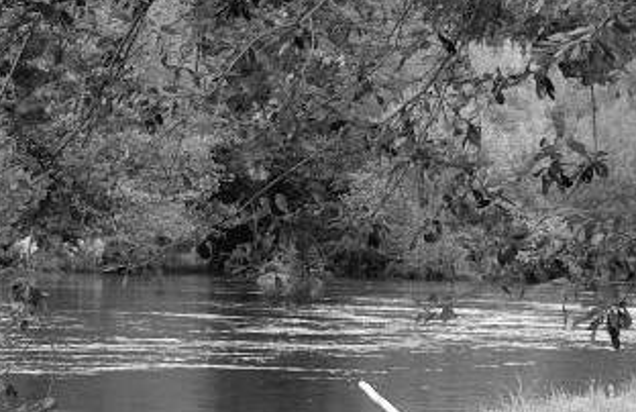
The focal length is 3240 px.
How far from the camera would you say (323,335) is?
61609 mm

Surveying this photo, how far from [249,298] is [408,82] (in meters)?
63.8

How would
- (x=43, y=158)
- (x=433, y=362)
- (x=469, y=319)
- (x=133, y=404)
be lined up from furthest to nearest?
1. (x=469, y=319)
2. (x=433, y=362)
3. (x=133, y=404)
4. (x=43, y=158)

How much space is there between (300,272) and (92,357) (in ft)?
122

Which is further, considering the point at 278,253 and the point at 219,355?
the point at 219,355

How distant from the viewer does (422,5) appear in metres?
16.0

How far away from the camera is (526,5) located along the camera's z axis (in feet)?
47.9

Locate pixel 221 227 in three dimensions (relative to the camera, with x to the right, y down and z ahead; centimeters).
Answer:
(-45, 10, 1508)

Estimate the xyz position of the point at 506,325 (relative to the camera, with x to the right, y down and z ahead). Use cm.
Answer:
(404, 256, 6927)

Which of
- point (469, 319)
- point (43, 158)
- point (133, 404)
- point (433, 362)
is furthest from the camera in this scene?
point (469, 319)

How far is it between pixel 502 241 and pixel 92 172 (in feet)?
6.44

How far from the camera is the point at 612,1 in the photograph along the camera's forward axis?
42.8 feet

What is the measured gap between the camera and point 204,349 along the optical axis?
55.1 metres

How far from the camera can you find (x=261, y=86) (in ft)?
50.4

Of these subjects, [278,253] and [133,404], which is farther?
[133,404]

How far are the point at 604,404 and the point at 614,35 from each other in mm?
21195

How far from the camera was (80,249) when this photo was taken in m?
14.9

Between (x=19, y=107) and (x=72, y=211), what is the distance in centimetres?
56

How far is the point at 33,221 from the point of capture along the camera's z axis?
46.9 ft

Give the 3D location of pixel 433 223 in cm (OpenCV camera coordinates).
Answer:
(56, 8, 1582)

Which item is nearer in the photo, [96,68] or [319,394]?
[96,68]

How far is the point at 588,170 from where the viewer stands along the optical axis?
13.5 metres

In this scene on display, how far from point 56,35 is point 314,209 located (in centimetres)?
148
